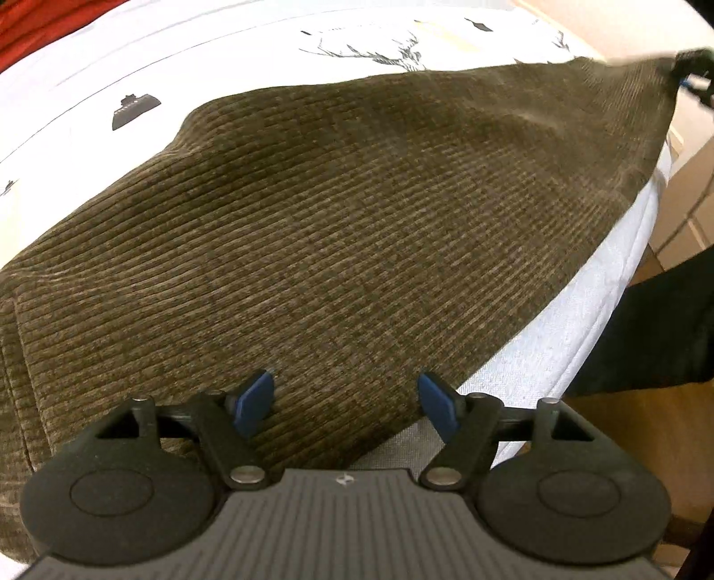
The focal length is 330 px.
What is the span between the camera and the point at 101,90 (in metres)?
0.24

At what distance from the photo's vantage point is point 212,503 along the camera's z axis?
0.05 metres

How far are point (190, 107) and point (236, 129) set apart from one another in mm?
126

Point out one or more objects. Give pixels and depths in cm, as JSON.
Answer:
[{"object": "olive-brown corduroy pants", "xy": [339, 223], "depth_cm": 18.1}, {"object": "pale printed bedsheet", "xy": [223, 58], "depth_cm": 27.8}]

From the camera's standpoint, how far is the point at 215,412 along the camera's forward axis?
8.7 centimetres

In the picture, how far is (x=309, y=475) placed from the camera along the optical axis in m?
0.06

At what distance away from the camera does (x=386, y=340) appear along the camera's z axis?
0.533 feet

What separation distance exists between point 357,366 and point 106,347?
13.1cm

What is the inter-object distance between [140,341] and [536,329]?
0.770ft

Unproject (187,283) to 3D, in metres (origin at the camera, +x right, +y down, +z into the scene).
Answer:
(-0.084, -0.008, 0.158)

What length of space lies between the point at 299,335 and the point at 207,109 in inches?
5.92

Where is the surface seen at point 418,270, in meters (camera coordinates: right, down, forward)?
(0.037, -0.015, 0.177)

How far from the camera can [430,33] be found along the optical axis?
37.4 cm

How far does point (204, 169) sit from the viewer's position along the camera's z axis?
16.5 cm

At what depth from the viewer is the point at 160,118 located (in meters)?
0.23

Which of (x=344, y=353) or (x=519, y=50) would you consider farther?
(x=519, y=50)

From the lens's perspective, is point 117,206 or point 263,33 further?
point 263,33
